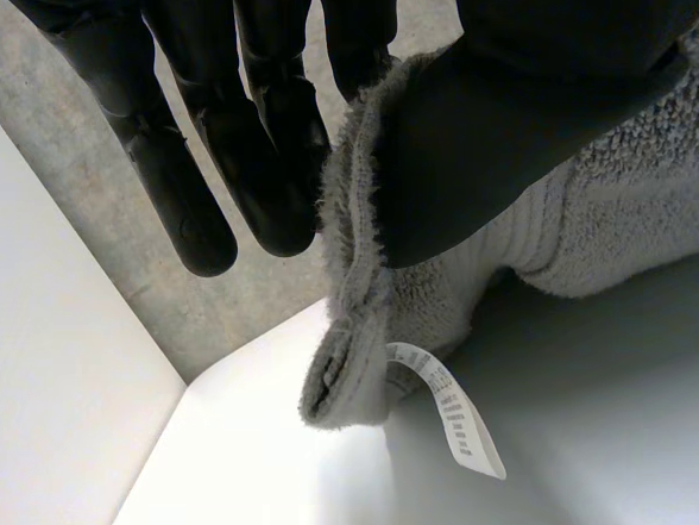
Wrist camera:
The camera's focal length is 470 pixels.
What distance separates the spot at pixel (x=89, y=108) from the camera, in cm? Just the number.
56

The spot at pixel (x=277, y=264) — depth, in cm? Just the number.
62

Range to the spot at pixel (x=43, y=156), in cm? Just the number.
57

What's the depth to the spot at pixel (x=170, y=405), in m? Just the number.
0.56

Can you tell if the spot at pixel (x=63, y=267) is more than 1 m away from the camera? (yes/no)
no

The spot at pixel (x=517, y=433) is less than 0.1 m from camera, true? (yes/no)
no

